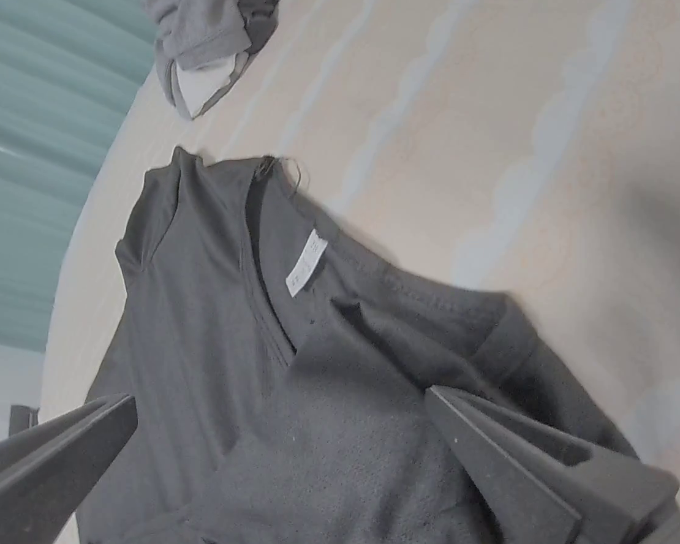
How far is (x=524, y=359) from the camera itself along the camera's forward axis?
8.9cm

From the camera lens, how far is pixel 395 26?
164 millimetres

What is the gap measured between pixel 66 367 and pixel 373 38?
918mm

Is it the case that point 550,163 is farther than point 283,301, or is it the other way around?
point 283,301

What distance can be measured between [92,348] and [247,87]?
0.489 metres

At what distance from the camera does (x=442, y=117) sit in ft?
0.445

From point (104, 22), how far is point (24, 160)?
2.674ft

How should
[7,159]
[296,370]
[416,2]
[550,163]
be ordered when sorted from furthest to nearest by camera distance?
[7,159] → [416,2] → [296,370] → [550,163]

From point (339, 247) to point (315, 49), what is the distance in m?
0.174

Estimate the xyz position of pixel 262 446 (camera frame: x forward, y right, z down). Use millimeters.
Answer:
(139, -33, 83)

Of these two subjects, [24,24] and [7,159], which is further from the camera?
[7,159]

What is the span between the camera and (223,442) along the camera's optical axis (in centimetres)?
16.6

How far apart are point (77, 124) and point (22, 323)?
1.618m

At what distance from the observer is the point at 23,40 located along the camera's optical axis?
70.3 centimetres

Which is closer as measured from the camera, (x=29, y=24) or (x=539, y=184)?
(x=539, y=184)

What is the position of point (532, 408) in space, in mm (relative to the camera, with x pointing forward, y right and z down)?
(88, 59, 41)

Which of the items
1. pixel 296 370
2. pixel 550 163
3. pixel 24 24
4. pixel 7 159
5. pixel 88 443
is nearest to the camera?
pixel 88 443

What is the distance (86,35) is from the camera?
34.05 inches

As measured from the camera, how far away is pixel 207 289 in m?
0.215

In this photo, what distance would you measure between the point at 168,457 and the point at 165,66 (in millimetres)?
457

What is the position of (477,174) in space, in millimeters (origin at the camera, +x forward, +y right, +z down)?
(121, 56, -37)

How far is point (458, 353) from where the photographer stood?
11.0cm

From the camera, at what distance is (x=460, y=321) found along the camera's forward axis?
11.3cm
